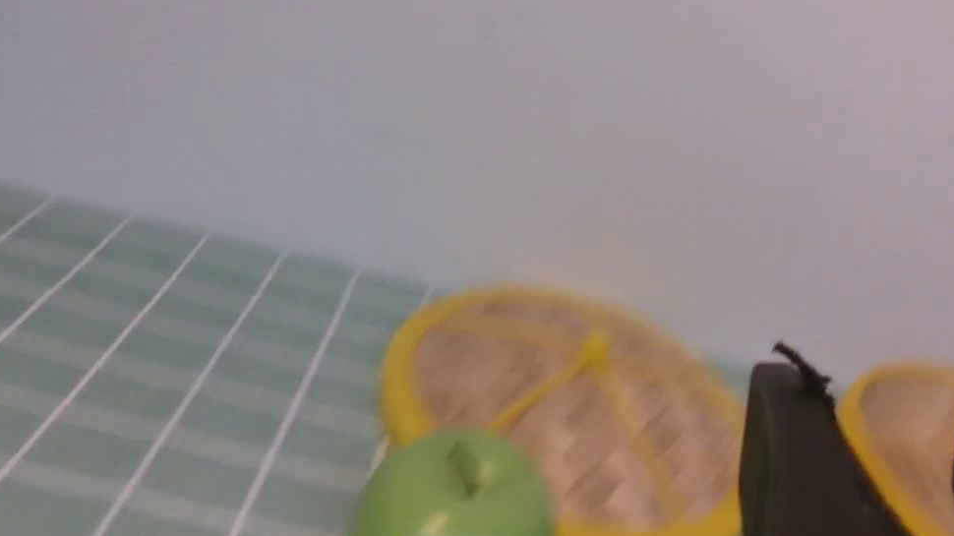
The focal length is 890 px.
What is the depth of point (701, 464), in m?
0.384
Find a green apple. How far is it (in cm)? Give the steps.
Location: (441, 509)
Opposite edges: (364, 488), (546, 488)
Apparent size = 546 - 364 = 182 px
Real size: about 6.3 cm
Depth = focal length * real size / apparent size = 890 * 6.3 / 182 = 30.8 cm
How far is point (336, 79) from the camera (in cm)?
49.1
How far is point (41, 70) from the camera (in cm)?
49.7
